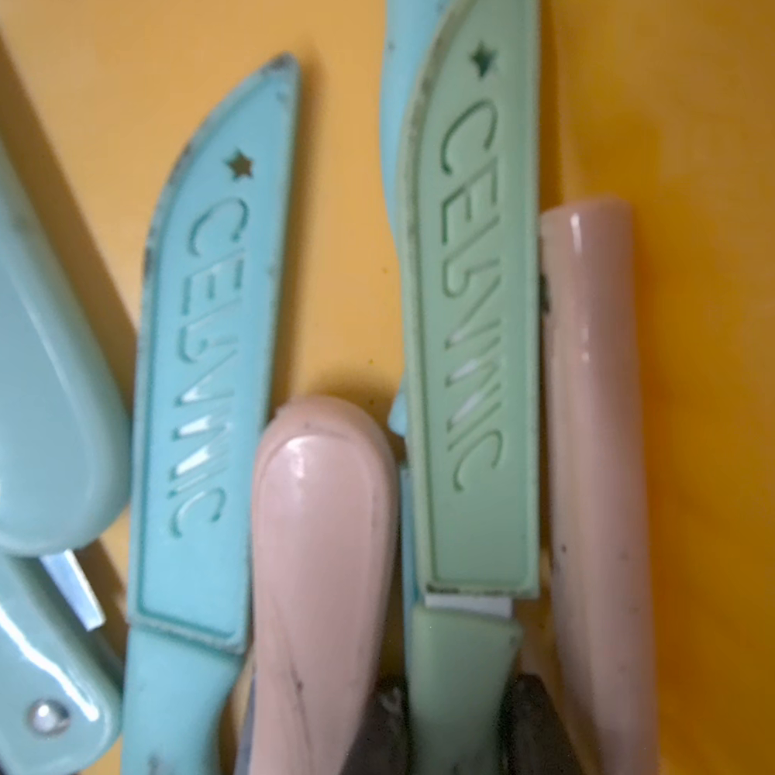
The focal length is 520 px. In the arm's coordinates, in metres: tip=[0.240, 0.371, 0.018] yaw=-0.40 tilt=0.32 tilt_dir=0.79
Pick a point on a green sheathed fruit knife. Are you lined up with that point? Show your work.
Green sheathed fruit knife: pixel (471, 312)
Where the gripper would land: (449, 709)
Error right in the image ≈ 0.000 m
Error up in the image ≈ 0.066 m
Image right, in the arm's axes = (cos(yaw), sin(yaw)) = (cos(-0.40), sin(-0.40)) = (0.921, -0.389)
Image up, in the arm's axes = (-sin(yaw), cos(yaw)) = (0.389, 0.921)
Move = error right · image right + error up · image up = 0.000 · (0.921, -0.389) + 0.066 · (0.389, 0.921) = (0.026, 0.061) m
Goal = tip + move = (0.240, 0.371) + (0.026, 0.061) = (0.266, 0.432) m
Length of the move = √(0.026² + 0.061²) = 0.066 m
Lined up (within 0.02 m)? 0.066 ≥ 0.02, so no
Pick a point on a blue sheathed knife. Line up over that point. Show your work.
Blue sheathed knife: pixel (215, 353)
Where the gripper would land: (449, 709)
Error right in the image ≈ -0.036 m
Error up in the image ≈ 0.061 m
Image right, in the arm's axes = (cos(yaw), sin(yaw)) = (cos(-0.40), sin(-0.40)) = (0.921, -0.389)
Image up, in the arm's axes = (-sin(yaw), cos(yaw)) = (0.389, 0.921)
Move = error right · image right + error up · image up = -0.036 · (0.921, -0.389) + 0.061 · (0.389, 0.921) = (-0.009, 0.070) m
Goal = tip + move = (0.240, 0.371) + (-0.009, 0.070) = (0.231, 0.441) m
Length of the move = √((-0.009)² + 0.070²) = 0.071 m
Lined up already (within 0.02 m)? 0.071 ≥ 0.02, so no
